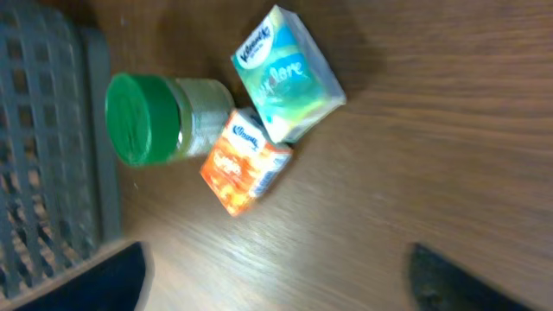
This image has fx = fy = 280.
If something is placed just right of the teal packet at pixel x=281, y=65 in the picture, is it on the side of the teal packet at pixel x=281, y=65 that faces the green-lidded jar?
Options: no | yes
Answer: no
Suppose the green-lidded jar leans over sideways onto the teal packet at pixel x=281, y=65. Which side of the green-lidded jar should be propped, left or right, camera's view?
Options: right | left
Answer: right
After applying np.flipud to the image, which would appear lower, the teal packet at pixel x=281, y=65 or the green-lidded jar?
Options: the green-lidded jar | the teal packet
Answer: the teal packet
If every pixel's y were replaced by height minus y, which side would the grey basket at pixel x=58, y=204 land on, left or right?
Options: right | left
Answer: left
